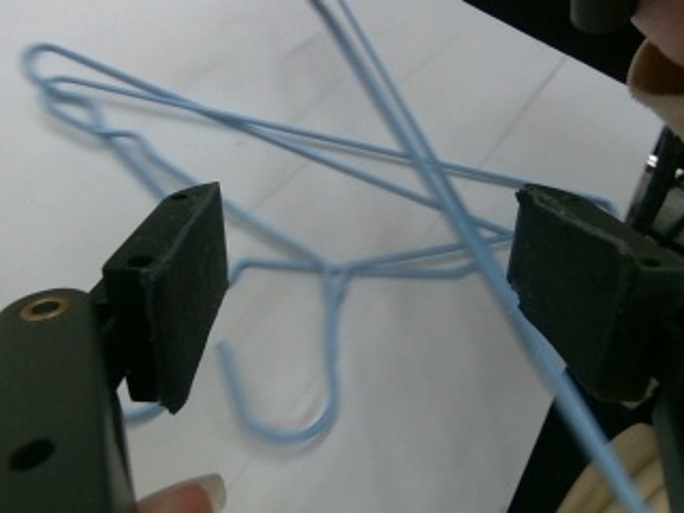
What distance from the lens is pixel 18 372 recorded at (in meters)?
0.059

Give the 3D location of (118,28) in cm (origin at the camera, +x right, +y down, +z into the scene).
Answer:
(-16.9, -17.2, 34.8)

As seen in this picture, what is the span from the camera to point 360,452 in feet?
0.715

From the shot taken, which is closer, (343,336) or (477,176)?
(343,336)

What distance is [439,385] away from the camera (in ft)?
0.800

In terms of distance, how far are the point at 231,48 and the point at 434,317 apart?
0.259m

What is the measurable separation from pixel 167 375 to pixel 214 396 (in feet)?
0.486

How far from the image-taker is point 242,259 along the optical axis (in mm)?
262

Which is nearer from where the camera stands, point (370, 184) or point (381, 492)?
point (381, 492)

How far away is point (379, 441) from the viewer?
22.3 cm

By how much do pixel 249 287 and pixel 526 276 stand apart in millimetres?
176

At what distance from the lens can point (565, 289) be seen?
0.092 meters

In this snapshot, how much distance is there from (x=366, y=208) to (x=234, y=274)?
0.096 meters

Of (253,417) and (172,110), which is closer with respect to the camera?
(253,417)

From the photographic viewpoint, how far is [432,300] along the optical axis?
0.893ft

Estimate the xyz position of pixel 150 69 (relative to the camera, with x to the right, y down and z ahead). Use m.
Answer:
(-0.137, -0.134, 0.330)

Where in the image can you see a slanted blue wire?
(443, 180)

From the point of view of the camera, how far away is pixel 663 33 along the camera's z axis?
17.2 centimetres
